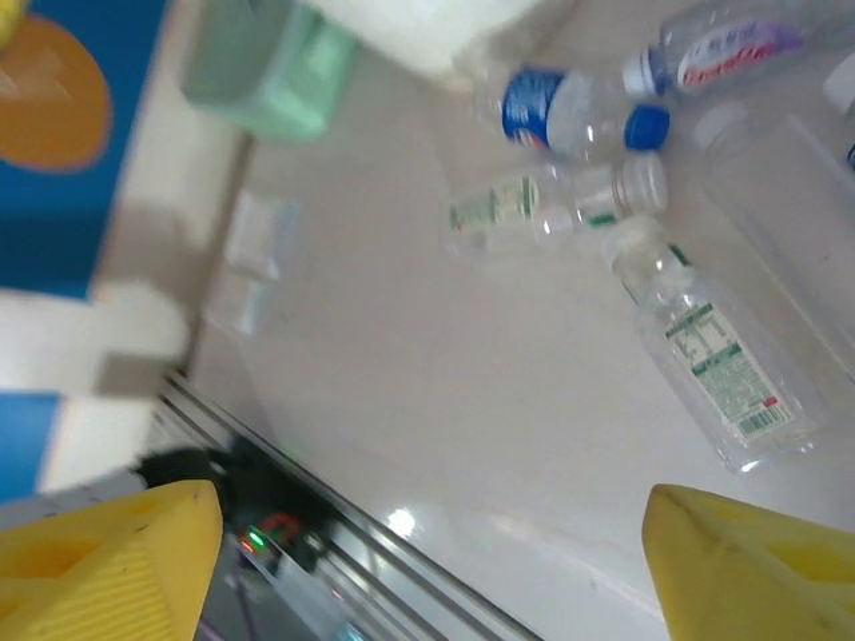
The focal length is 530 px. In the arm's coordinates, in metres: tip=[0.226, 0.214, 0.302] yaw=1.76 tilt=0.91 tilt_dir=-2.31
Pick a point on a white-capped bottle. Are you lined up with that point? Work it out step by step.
White-capped bottle: at (752, 401)
Where the gripper would land if lowered straight down: (719, 458)
Offset right in the picture ≈ 0.027 m
Offset up in the picture ≈ 0.030 m
Picture right, in the arm's axes = (cos(yaw), sin(yaw)) = (cos(1.76), sin(1.76)) = (-0.188, 0.982)
Picture up, in the arm's axes = (-sin(yaw), cos(yaw)) = (-0.982, -0.188)
Move = offset right × picture right + offset up × picture up = 0.027 × (-0.188, 0.982) + 0.030 × (-0.982, -0.188) = (-0.035, 0.021) m
Goal = tip + move = (0.226, 0.214) + (-0.035, 0.021) = (0.191, 0.235) m
Length of the move = √((-0.035)² + 0.021²) = 0.041 m
Lined up (within 0.02 m)? 0.041 ≥ 0.02, so no
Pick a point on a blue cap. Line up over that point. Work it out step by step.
Blue cap: at (648, 123)
Where the gripper would land if lowered straight down: (719, 458)
Offset right in the picture ≈ -0.014 m
Offset up in the picture ≈ 0.216 m
Picture right, in the arm's axes = (cos(yaw), sin(yaw)) = (cos(1.76), sin(1.76)) = (-0.188, 0.982)
Picture up, in the arm's axes = (-sin(yaw), cos(yaw)) = (-0.982, -0.188)
Move = offset right × picture right + offset up × picture up = -0.014 × (-0.188, 0.982) + 0.216 × (-0.982, -0.188) = (-0.209, -0.054) m
Goal = tip + move = (0.226, 0.214) + (-0.209, -0.054) = (0.017, 0.160) m
Length of the move = √((-0.209)² + (-0.054)²) = 0.216 m
Lined up before the move (within 0.02 m)? 0.216 ≥ 0.02, so no
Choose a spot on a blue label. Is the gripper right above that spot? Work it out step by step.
Blue label: at (529, 94)
Where the gripper would land if lowered straight down: (719, 458)
Offset right in the picture ≈ -0.086 m
Offset up in the picture ≈ 0.256 m
Picture right, in the arm's axes = (cos(yaw), sin(yaw)) = (cos(1.76), sin(1.76)) = (-0.188, 0.982)
Picture up, in the arm's axes = (-sin(yaw), cos(yaw)) = (-0.982, -0.188)
Move = offset right × picture right + offset up × picture up = -0.086 × (-0.188, 0.982) + 0.256 × (-0.982, -0.188) = (-0.235, -0.133) m
Goal = tip + move = (0.226, 0.214) + (-0.235, -0.133) = (-0.009, 0.081) m
Length of the move = √((-0.235)² + (-0.133)²) = 0.270 m
Lined up (within 0.02 m)? 0.270 ≥ 0.02, so no
